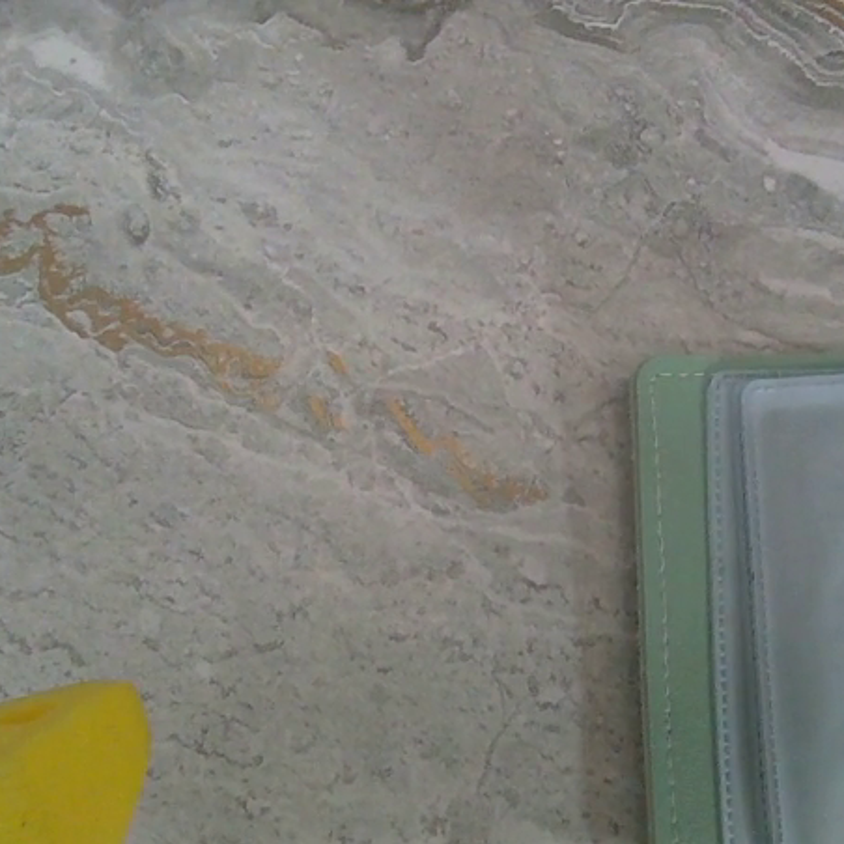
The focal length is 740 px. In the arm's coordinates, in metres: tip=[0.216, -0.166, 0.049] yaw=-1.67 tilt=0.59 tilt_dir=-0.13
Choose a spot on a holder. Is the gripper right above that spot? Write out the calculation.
Holder: pixel (678, 618)
Going straight down, the gripper lands at: (506, 678)
Gap right in the image: about 0.030 m
Gap up in the image: about 0.010 m
Image right, in the arm's axes = (cos(yaw), sin(yaw)) = (cos(-1.67), sin(-1.67)) = (-0.099, -0.995)
Image up, in the arm's axes = (-sin(yaw), cos(yaw)) = (0.995, -0.099)
Move = gap right * image right + gap up * image up = 0.030 * (-0.099, -0.995) + 0.010 * (0.995, -0.099) = (0.007, -0.031) m
Target = tip + move = (0.216, -0.166) + (0.007, -0.031) = (0.223, -0.197) m
Distance to move = sqrt(0.007^2 + (-0.031)^2) = 0.032 m
Lined up (within 0.02 m)? 0.032 >= 0.02, so no
